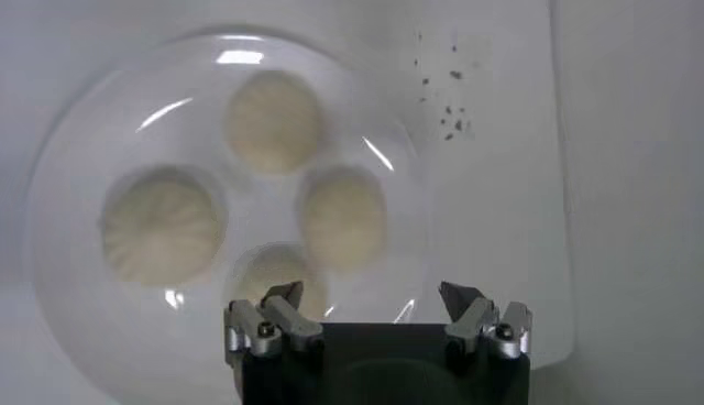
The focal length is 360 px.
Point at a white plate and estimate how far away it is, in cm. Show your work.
Location: (138, 335)
Endpoints: (38, 298), (403, 127)
Span in the image = √((403 - 38)² + (298 - 127)²) = 403 px
Real span ≈ 31.8 cm
Distance from the camera = focal length × real span / span in the image = 360 × 31.8 / 403 = 28.4 cm
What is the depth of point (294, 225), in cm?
32.9
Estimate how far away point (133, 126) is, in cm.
27.9
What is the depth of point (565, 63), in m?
0.445
